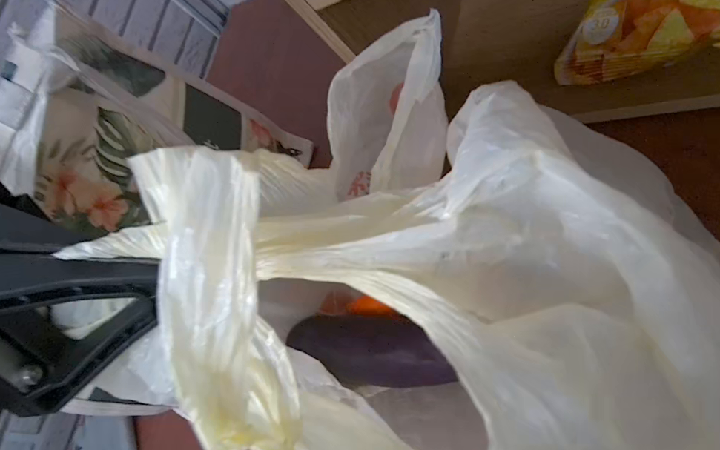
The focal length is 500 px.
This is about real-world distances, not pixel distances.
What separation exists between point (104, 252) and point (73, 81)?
228 millimetres

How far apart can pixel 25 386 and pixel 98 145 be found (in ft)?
0.71

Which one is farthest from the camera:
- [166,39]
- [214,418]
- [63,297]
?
[166,39]

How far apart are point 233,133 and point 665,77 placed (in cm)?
32.7

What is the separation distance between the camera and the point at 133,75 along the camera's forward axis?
39.6cm

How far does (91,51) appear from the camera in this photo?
0.36 meters

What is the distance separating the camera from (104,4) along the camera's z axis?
2.346ft

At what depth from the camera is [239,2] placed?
2.649 feet

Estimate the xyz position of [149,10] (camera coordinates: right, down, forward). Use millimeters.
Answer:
(-326, -306, 766)

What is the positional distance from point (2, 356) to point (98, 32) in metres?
0.30

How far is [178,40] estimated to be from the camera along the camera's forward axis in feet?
2.65

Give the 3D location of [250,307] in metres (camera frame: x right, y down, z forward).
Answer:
(-0.029, 0.020, 0.125)

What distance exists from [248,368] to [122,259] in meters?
0.06

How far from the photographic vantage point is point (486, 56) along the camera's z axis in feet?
1.32

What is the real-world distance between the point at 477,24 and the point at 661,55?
154 millimetres

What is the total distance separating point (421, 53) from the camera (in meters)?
0.21

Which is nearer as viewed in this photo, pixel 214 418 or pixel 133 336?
pixel 214 418

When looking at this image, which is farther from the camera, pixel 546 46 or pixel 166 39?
pixel 166 39

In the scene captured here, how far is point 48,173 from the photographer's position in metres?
0.31

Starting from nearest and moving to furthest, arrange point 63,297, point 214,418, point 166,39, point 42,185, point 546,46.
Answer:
1. point 214,418
2. point 63,297
3. point 42,185
4. point 546,46
5. point 166,39

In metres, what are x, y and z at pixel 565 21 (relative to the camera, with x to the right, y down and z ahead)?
(0.140, -0.131, 0.370)

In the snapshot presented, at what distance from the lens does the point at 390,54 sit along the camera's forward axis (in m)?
0.21
